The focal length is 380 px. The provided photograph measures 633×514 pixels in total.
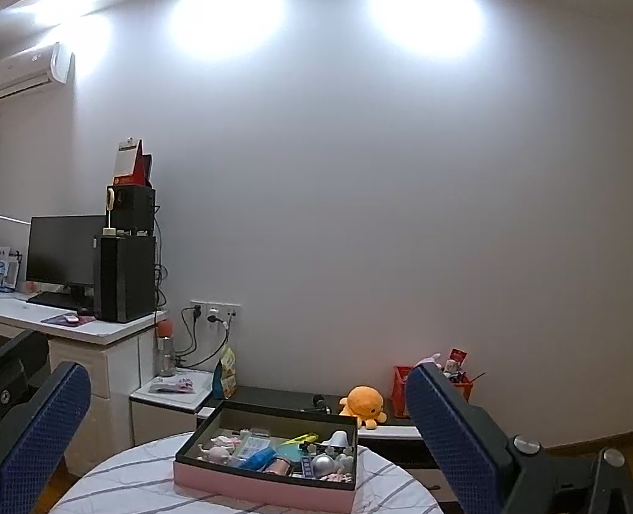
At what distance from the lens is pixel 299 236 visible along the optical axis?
1670 mm

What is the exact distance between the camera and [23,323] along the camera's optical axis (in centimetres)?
118.4

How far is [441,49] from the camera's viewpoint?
1618mm

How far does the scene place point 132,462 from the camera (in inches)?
20.02

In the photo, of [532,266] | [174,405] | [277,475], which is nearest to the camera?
[277,475]

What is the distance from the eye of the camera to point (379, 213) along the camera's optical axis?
1650 mm

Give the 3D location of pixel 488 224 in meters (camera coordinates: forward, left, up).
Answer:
(1.626, -0.808, 0.146)

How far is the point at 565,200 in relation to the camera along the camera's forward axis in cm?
160.1

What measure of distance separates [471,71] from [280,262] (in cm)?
134.2

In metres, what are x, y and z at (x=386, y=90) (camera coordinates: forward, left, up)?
(1.639, -0.354, 0.769)

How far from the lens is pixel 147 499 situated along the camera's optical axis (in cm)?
42.3

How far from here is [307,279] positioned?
1.670 m

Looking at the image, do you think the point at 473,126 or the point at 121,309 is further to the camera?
the point at 473,126

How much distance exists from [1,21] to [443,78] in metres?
2.789

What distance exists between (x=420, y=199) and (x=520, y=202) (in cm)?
52.0

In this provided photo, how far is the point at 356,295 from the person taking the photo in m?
1.659

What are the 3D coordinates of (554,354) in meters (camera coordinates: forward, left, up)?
(1.613, -1.243, -0.478)

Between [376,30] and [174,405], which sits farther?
[376,30]

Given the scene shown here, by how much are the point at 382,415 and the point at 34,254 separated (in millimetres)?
1864

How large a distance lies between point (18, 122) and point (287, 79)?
5.855ft

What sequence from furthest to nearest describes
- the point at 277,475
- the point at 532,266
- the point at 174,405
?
the point at 532,266 > the point at 174,405 > the point at 277,475

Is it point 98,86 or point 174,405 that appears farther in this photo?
point 98,86

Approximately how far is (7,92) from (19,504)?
8.991 ft
